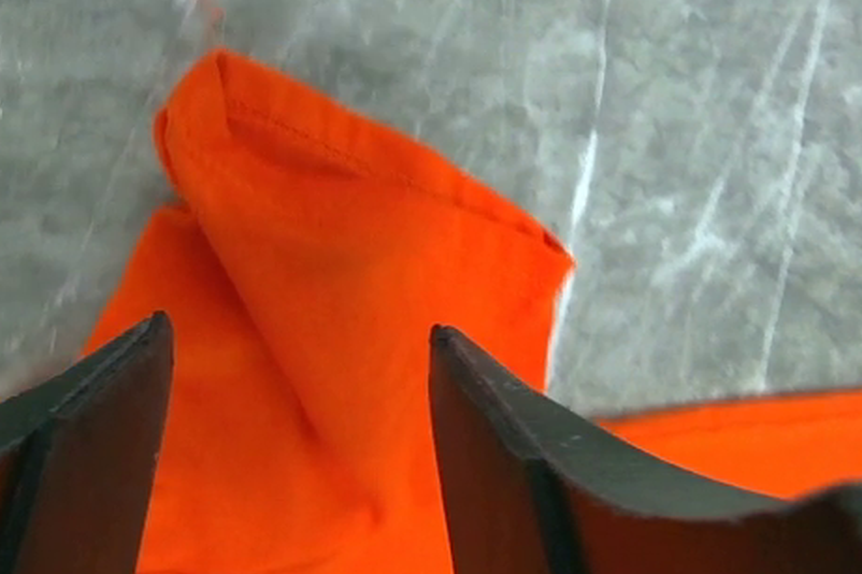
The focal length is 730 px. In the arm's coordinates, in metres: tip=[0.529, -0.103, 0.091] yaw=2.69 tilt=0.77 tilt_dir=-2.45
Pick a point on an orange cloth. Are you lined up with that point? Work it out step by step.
Orange cloth: pixel (320, 238)
Going straight down, the gripper lands at: (235, 281)
Gap right in the image ≈ 0.026 m
Gap up in the image ≈ 0.010 m
Image right, in the arm's axes = (cos(yaw), sin(yaw)) = (cos(2.69), sin(2.69)) = (-0.900, 0.436)
Image up, in the arm's axes = (-sin(yaw), cos(yaw)) = (-0.436, -0.900)
Move = gap right × image right + gap up × image up = 0.026 × (-0.900, 0.436) + 0.010 × (-0.436, -0.900) = (-0.028, 0.002) m
New position = tip + move = (0.529, -0.103) + (-0.028, 0.002) = (0.501, -0.101) m
Length of the move = √((-0.028)² + 0.002²) = 0.028 m
Lined up (within 0.02 m)? 0.028 ≥ 0.02, so no
